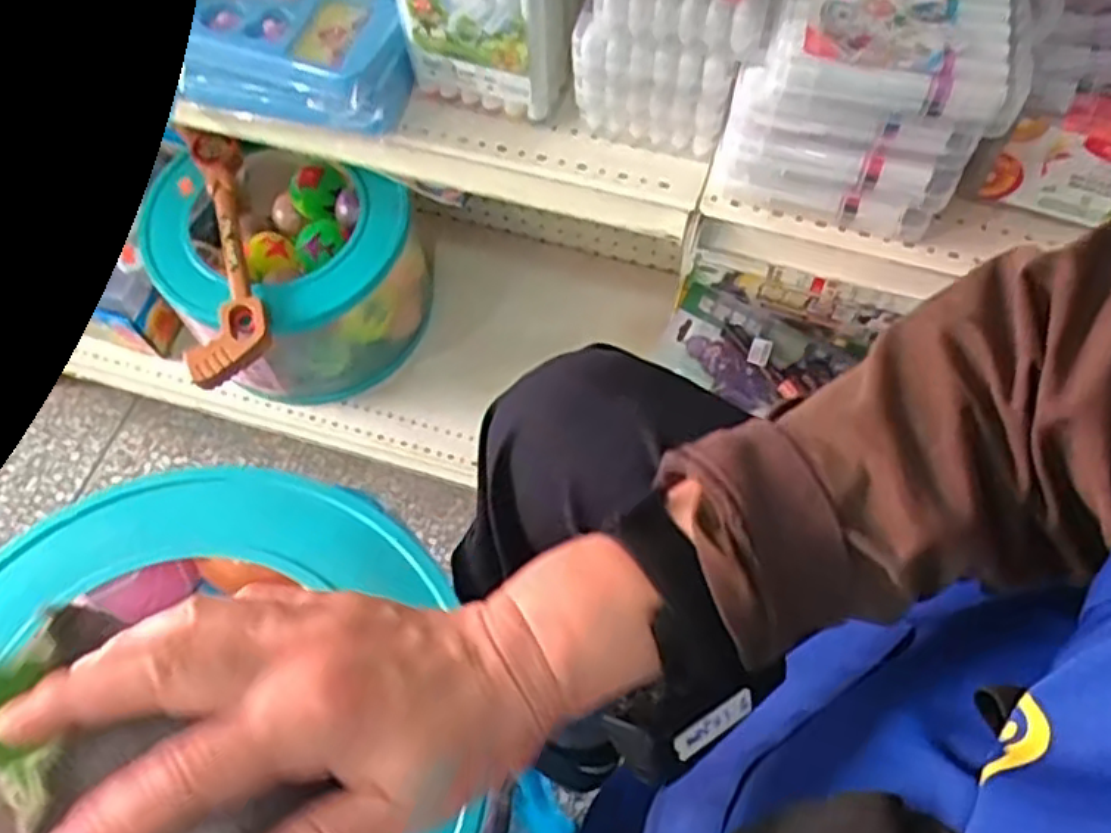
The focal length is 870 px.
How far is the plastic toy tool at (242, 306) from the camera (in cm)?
97.0
